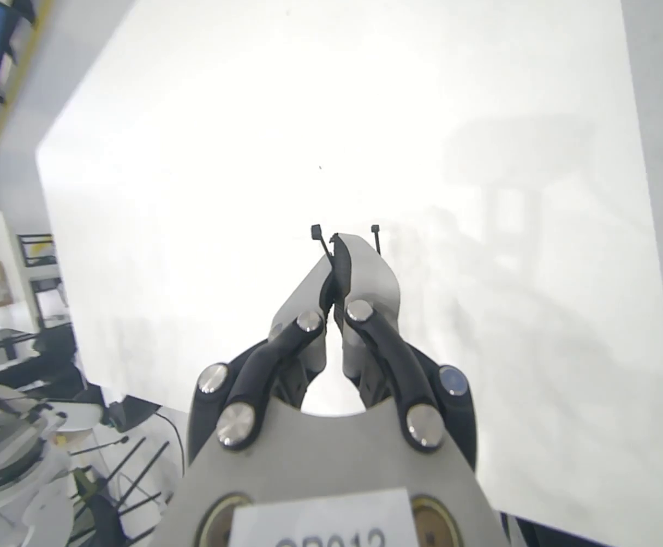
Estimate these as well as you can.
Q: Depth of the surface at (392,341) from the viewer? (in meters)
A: roughly 0.078m
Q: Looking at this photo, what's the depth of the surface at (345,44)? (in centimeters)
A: roughly 17.8cm
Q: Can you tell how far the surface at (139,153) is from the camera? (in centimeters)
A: roughly 37.2cm
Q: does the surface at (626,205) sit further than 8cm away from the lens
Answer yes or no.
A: yes
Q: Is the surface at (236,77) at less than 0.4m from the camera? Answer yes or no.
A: yes
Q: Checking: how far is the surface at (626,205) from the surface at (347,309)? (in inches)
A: roughly 6.7in
